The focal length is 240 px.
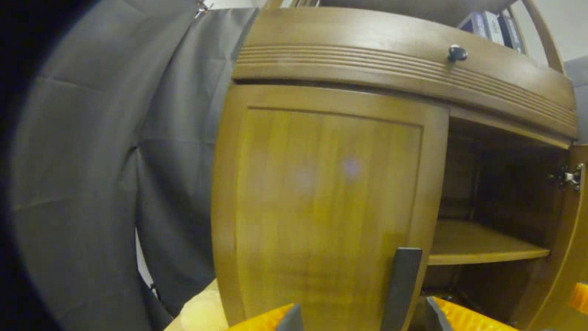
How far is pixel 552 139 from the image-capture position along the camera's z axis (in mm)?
216

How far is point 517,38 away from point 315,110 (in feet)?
1.993

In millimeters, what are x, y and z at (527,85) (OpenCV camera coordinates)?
(357, -169, 223)

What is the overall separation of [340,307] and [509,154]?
22.60 inches

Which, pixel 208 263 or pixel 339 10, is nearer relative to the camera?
pixel 339 10

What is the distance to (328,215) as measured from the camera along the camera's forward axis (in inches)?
10.82

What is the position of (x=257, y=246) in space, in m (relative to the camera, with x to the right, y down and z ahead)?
(-0.051, 0.114, 0.289)

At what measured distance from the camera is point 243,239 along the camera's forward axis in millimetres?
291

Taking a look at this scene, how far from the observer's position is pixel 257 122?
0.289m

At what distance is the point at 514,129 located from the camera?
23.5cm

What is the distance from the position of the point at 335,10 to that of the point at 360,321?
0.538 metres

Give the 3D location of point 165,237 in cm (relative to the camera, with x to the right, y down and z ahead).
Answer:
(-54.3, 29.9, 81.9)

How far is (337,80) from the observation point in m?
0.277

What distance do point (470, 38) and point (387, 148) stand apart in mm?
268

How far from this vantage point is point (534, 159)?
31.6 centimetres

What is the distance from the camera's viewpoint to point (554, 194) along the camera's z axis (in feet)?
0.791

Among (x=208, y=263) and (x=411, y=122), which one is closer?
(x=411, y=122)

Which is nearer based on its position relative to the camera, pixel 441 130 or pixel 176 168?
pixel 441 130

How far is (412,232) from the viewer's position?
0.256 metres

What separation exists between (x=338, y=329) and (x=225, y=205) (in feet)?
0.862

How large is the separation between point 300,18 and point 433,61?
21.1 centimetres
